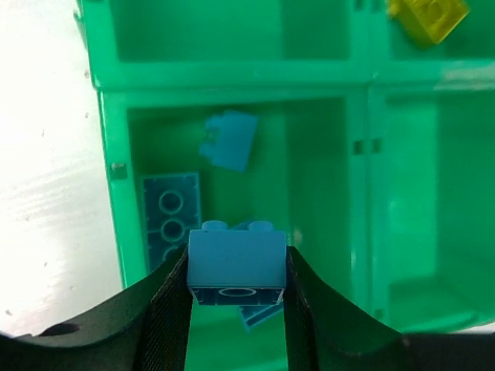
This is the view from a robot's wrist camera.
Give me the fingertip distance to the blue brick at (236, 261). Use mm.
I'd put it at 18 mm.
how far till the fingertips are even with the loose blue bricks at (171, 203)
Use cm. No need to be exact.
Roughly 6 cm ahead of the tips.
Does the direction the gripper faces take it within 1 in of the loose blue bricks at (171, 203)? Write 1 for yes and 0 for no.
0
